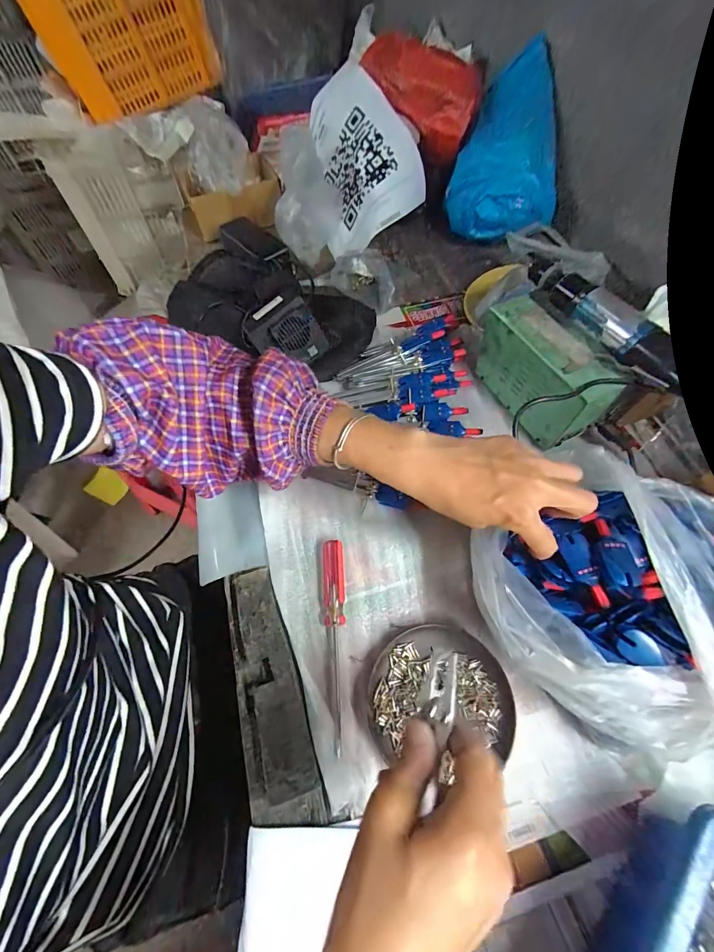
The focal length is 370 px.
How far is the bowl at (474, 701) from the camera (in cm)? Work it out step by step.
Edge pixels: (429, 623), (429, 809)
Real size ≈ 15.7 cm
Size in the image = 809 - 623 = 186 px
Distance from the camera = focal length * real size / size in the image = 370 * 15.7 / 186 = 31.2 cm
